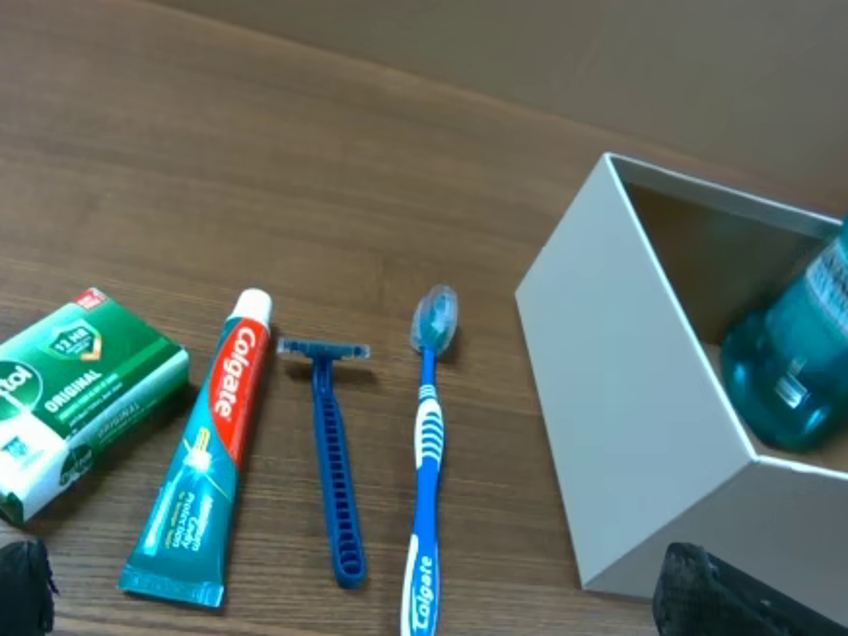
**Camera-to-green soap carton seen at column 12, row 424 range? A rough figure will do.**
Approx. 21 cm

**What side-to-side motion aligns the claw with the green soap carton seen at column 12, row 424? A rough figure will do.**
Left 12 cm

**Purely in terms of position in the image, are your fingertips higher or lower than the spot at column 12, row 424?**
Lower

